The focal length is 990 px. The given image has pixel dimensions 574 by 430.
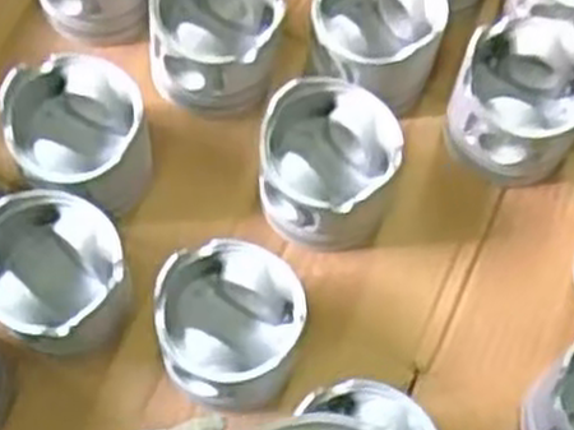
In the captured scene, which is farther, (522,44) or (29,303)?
(522,44)

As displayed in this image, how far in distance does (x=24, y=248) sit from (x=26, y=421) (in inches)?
4.57

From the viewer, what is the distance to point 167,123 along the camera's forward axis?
71.3 centimetres

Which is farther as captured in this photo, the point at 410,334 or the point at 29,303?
the point at 410,334

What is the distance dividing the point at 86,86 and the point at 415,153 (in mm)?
239

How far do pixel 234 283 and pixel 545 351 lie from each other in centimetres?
22.3

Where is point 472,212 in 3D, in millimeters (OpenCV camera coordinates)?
(131, -1, 711)

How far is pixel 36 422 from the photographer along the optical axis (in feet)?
2.13

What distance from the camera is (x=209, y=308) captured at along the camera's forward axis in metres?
0.66

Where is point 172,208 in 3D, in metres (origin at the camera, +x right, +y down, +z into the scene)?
(-0.082, -0.005, 0.713)

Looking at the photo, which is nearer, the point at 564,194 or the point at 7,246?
the point at 7,246

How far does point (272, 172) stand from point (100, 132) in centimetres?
13.5

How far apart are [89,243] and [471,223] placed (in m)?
0.27

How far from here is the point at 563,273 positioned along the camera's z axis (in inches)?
27.39

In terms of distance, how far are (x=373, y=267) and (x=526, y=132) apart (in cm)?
13.7

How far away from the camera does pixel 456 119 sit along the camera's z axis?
698 mm

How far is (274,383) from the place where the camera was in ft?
2.16

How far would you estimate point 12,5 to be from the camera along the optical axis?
0.75 m

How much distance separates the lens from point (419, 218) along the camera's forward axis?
710mm

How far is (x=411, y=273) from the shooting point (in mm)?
697

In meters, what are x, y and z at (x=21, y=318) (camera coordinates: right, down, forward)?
(-0.163, 0.063, 0.599)
